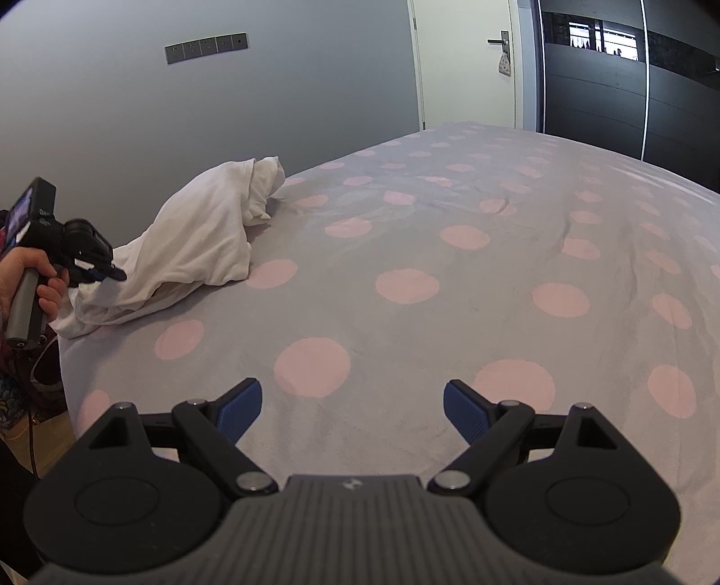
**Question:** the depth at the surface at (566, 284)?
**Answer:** Maybe 36.4 centimeters.

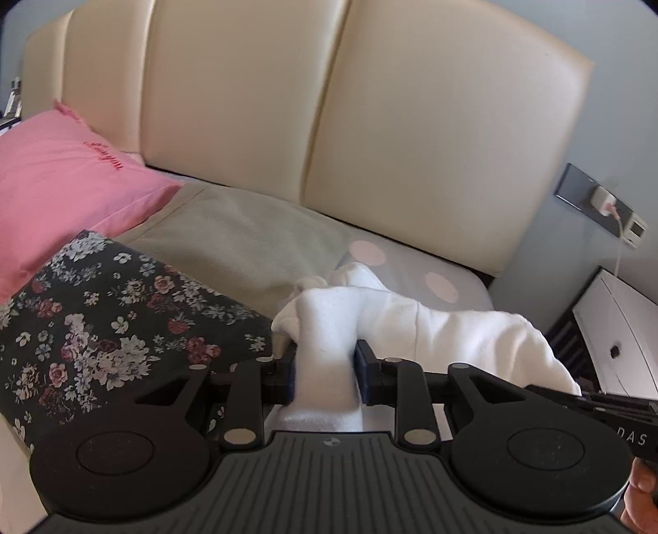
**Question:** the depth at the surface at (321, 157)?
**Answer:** Maybe 56.9 centimeters.

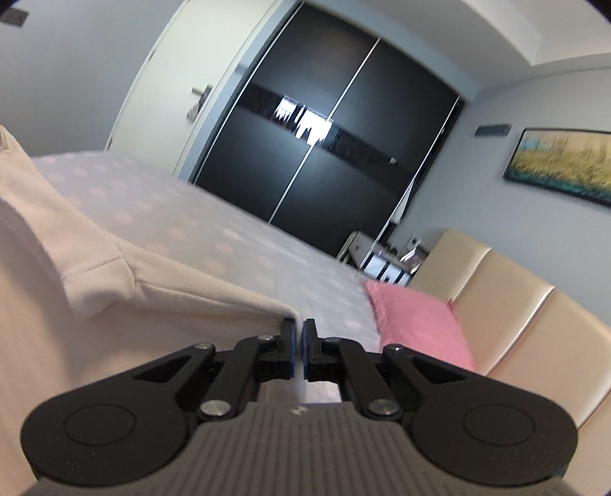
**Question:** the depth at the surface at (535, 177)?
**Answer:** Maybe 110.4 centimeters.

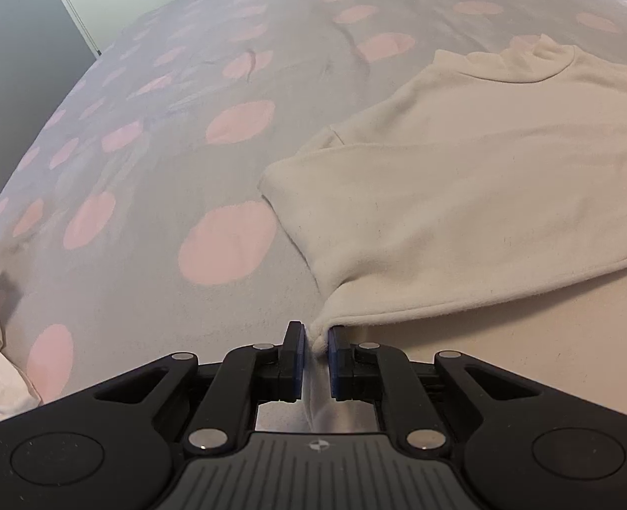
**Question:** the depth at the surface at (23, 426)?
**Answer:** Maybe 5.1 centimeters.

